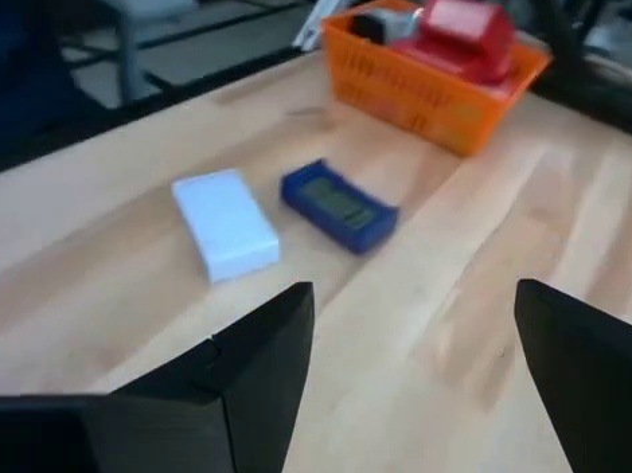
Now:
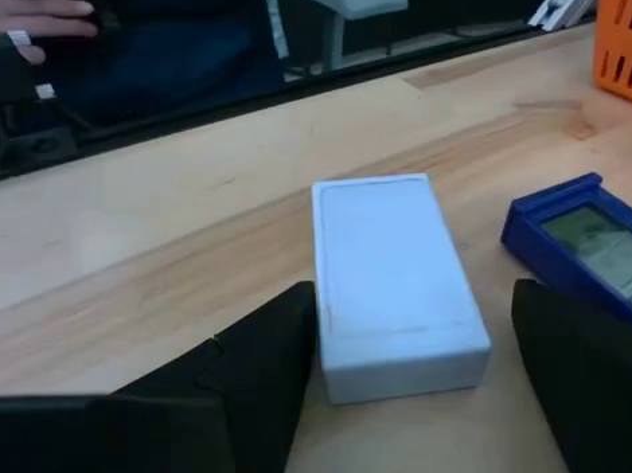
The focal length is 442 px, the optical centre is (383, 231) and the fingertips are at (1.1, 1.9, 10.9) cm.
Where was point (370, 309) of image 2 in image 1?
[222, 237]
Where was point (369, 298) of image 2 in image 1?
[220, 233]
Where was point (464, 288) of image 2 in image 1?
[264, 220]
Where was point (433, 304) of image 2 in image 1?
[251, 229]
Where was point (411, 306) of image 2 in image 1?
[241, 232]
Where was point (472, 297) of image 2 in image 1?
[269, 224]
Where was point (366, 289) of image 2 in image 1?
[218, 229]
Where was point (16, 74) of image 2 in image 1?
out of view
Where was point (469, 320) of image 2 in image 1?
[267, 233]
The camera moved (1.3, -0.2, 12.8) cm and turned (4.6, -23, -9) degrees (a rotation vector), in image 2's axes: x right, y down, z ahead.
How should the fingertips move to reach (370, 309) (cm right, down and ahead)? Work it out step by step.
In image 1: (222, 237)
Lens distortion: small
With the camera's turn undone = (222, 237) rotated by (-4.6, 23, 9) degrees = (404, 261)
Parallax in y = 261 − 309 = -48 px
Pixels from centre = 261 − 231 = 30 px
Depth = (focal length × move down − pixels from centre × move ahead) / parallax = (442 × (-0.2) − 30 × 12.8) / (-48) = (-88.4 − 384) / (-48) = -472.4 / (-48) = 9.8 cm
Right of the camera = (x − centre x) × depth / focal length = (370 − 383) × 9.8 / 442 = -0.3 cm
Down from the camera = (y − centre y) × depth / focal length = (309 − 231) × 9.8 / 442 = 1.7 cm
Offset = (right, down, depth) − fingertips = (-0.3, 1.7, 9.8) − (1.1, 1.9, 10.9) = (-1.4, -0.2, -1.1) cm
Between the fingers? yes
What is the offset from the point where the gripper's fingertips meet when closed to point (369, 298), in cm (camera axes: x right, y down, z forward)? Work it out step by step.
In image 1: (220, 233)
Lens distortion: small
With the camera's turn undone = (220, 233) rotated by (-4.6, 23, 9) degrees = (402, 257)
Parallax in y = 257 − 298 = -41 px
Pixels from centre = 257 − 231 = 26 px
Depth = (focal length × move down − pixels from centre × move ahead) / parallax = (442 × (-0.2) − 26 × 12.8) / (-41) = (-88.4 − 332.8) / (-41) = -421.2 / (-41) = 10.3 cm
Right of the camera = (x − centre x) × depth / focal length = (369 − 383) × 10.3 / 442 = -0.3 cm
Down from the camera = (y − centre y) × depth / focal length = (298 − 231) × 10.3 / 442 = 1.6 cm
Offset = (right, down, depth) − fingertips = (-0.3, 1.6, 10.3) − (1.1, 1.9, 10.9) = (-1.4, -0.3, -0.6) cm
Between the fingers? yes
